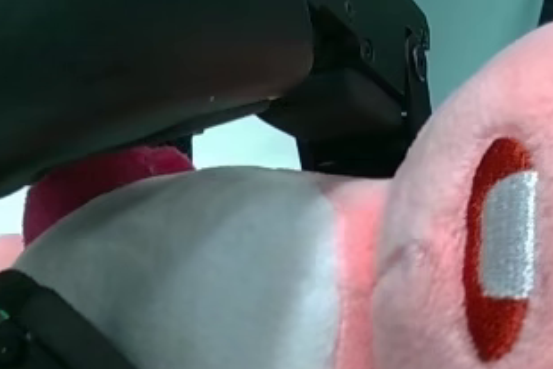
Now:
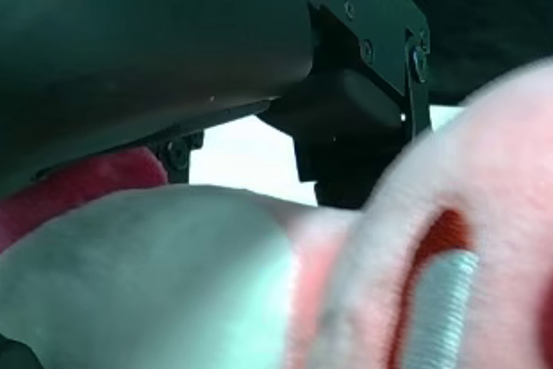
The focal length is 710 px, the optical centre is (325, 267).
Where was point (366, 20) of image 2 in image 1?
on the gripper
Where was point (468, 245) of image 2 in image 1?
moved
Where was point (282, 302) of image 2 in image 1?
moved
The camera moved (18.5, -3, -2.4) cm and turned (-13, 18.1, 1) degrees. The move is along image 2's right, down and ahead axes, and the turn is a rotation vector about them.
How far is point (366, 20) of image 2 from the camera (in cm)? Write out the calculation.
Match in image 1: it moves with the camera, so can't triangulate
Depth: about 11.7 cm
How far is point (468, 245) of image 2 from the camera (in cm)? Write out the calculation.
Match in image 1: it moved, so can't triangulate
Depth: about 7.4 cm
